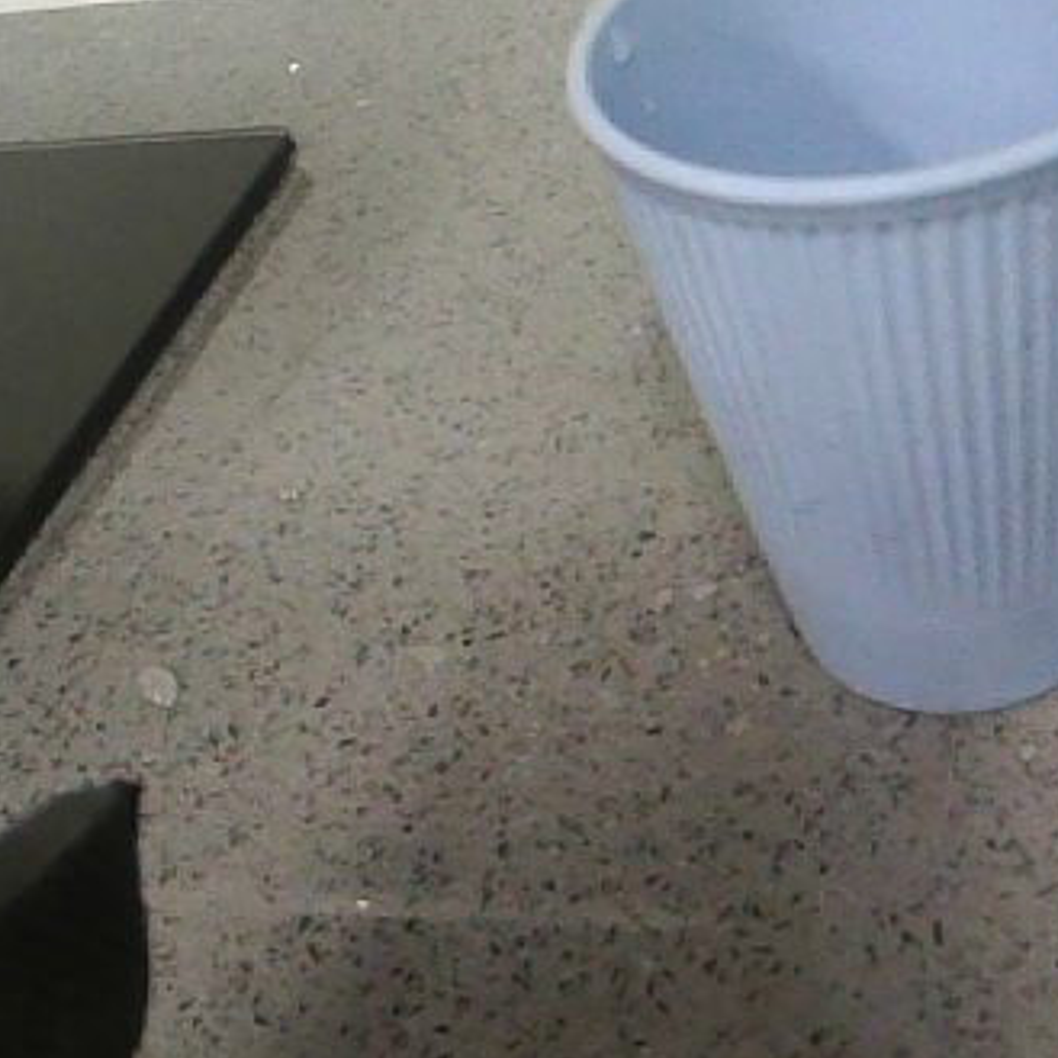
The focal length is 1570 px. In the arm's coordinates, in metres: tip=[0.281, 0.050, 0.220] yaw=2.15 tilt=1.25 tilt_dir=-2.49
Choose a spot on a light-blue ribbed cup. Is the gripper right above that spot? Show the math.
Light-blue ribbed cup: at (889, 110)
Spot straight below the gripper: below the image
Offset right in the image ~ 0.019 m
Offset up in the image ~ 0.152 m
Image right, in the arm's axes = (cos(yaw), sin(yaw)) = (cos(2.15), sin(2.15)) = (-0.547, 0.837)
Image up, in the arm's axes = (-sin(yaw), cos(yaw)) = (-0.837, -0.547)
Move = offset right * image right + offset up * image up = 0.019 * (-0.547, 0.837) + 0.152 * (-0.837, -0.547) = (-0.138, -0.067) m
Goal = tip + move = (0.281, 0.050) + (-0.138, -0.067) = (0.143, -0.017) m
Distance to move = sqrt((-0.138)**2 + (-0.067)**2) = 0.153 m
Lined up (within 0.02 m)? 0.153 >= 0.02, so no
